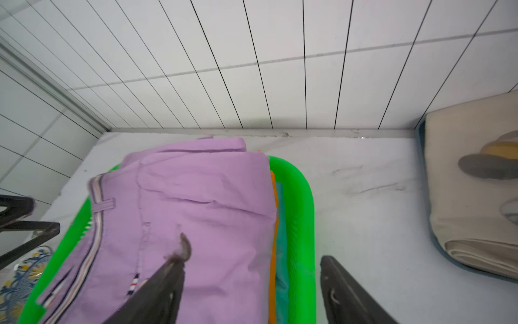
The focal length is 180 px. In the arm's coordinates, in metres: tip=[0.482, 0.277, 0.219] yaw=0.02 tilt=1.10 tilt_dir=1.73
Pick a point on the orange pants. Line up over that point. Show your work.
Orange pants: pixel (273, 252)
Where the gripper would land: (287, 285)
Error right in the image ≈ -0.009 m
Error up in the image ≈ 0.026 m
Image right, in the arm's axes = (cos(yaw), sin(yaw)) = (cos(0.02), sin(0.02)) = (1.000, 0.020)
Image up, in the arm's axes = (-sin(yaw), cos(yaw)) = (-0.020, 1.000)
Move = error right × image right + error up × image up = -0.009 × (1.000, 0.020) + 0.026 × (-0.020, 1.000) = (-0.010, 0.026) m
Target = tip + move = (0.482, 0.277) + (-0.010, 0.026) = (0.472, 0.303) m
Distance to move = √((-0.010)² + 0.026²) = 0.028 m
Lined up to begin with (within 0.02 m)? 0.028 ≥ 0.02, so no
